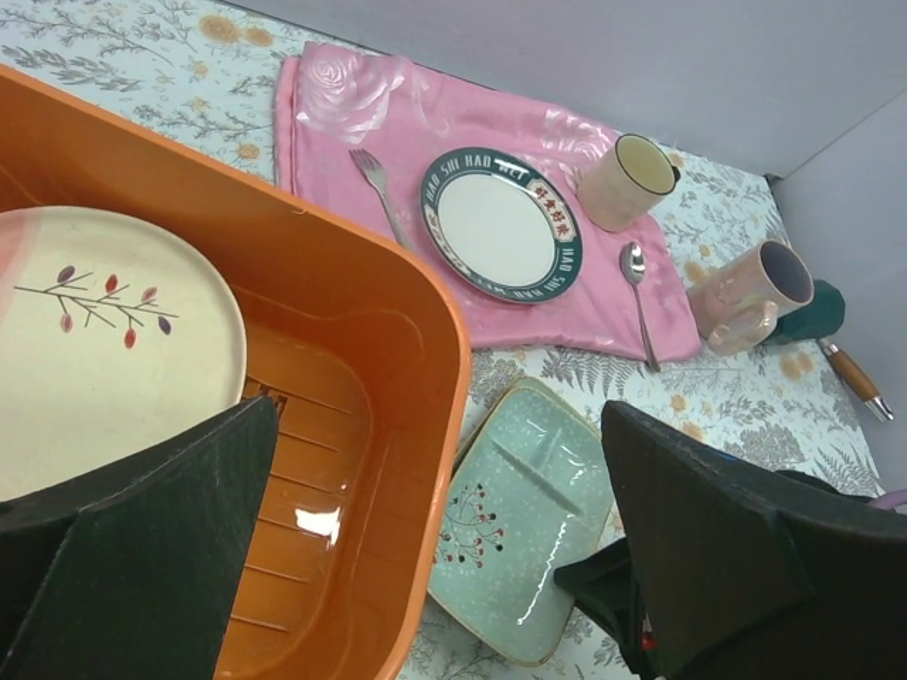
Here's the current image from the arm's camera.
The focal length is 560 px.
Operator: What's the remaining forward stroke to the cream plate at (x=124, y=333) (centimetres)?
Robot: 13.4
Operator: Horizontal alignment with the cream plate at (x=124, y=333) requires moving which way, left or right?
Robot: left
